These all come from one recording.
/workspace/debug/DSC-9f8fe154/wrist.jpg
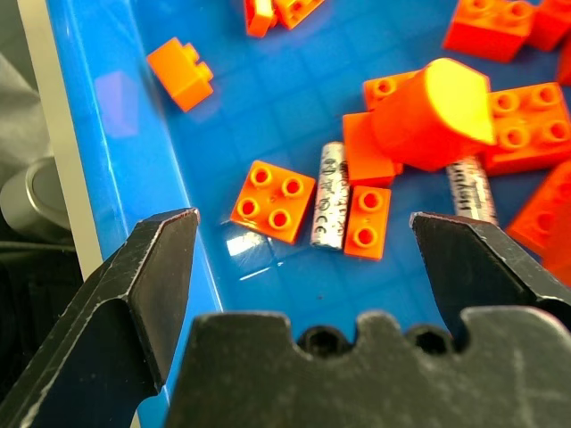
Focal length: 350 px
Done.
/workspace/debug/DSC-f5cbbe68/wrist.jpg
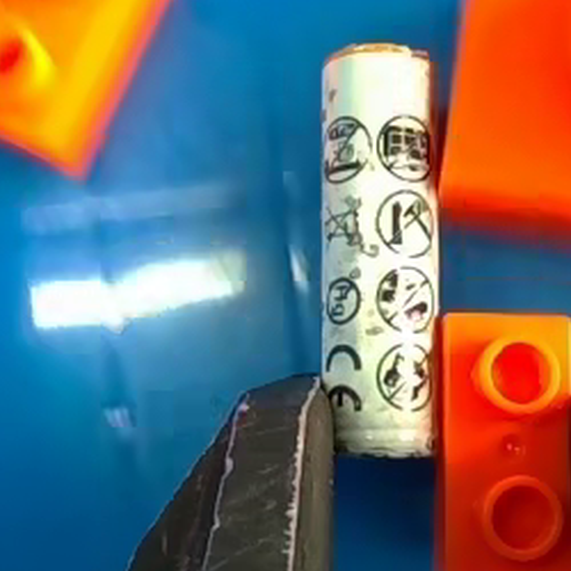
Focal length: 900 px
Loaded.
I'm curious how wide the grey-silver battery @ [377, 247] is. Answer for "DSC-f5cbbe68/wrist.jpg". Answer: Approx. 1.4 cm
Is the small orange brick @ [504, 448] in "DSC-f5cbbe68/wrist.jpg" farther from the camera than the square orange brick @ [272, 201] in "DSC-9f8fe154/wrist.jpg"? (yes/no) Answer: No
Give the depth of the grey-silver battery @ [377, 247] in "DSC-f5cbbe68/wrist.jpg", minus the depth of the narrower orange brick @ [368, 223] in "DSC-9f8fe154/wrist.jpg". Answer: -4.1 cm
